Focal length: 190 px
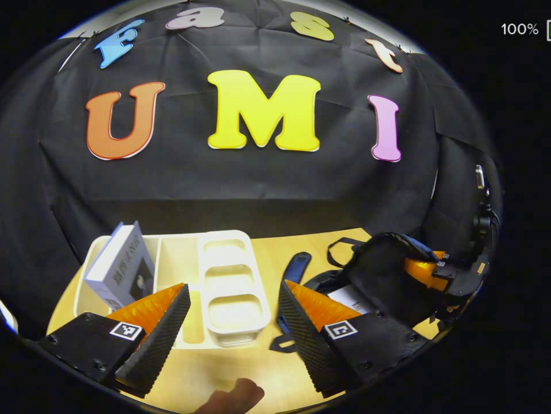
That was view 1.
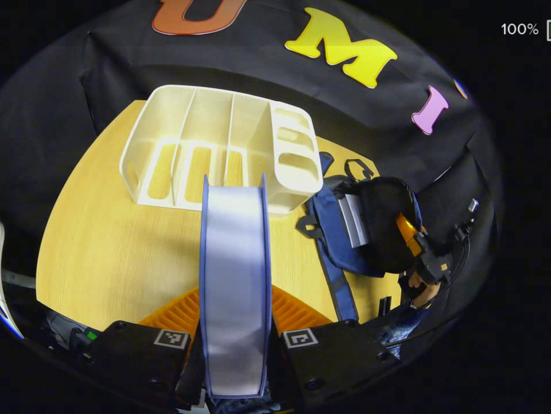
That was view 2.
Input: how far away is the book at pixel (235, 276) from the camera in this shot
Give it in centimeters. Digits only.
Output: 9.8
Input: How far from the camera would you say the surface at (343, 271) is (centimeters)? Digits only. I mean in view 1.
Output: 41.2
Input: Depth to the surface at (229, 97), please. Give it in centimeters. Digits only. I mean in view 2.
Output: 30.8
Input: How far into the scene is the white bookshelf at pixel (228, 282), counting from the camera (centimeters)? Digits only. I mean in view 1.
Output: 29.2
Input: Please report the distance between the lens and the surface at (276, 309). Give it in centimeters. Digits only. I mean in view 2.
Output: 10.0
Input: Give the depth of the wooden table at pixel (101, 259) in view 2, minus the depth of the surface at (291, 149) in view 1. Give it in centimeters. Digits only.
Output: -33.8
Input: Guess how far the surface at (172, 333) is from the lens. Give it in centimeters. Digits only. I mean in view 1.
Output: 7.4
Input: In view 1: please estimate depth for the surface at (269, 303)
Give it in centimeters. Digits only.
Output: 41.7
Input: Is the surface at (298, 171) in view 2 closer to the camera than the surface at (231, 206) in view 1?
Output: yes
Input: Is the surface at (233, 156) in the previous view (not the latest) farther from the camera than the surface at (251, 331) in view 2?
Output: yes
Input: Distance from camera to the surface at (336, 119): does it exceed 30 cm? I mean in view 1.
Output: yes
